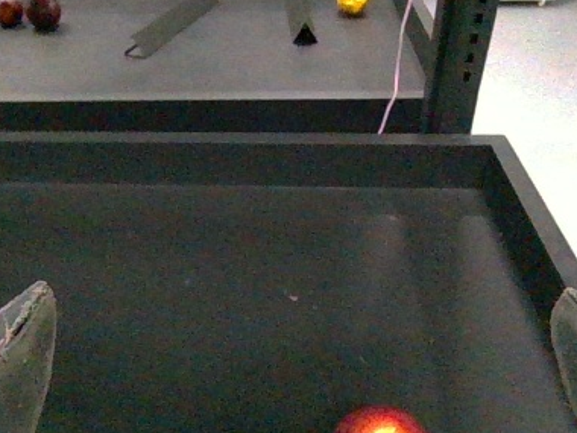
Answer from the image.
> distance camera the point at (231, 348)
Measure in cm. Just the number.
60.3
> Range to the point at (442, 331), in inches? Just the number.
24.6
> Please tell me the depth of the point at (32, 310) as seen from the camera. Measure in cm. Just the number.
8.7
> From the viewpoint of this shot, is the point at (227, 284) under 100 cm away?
yep
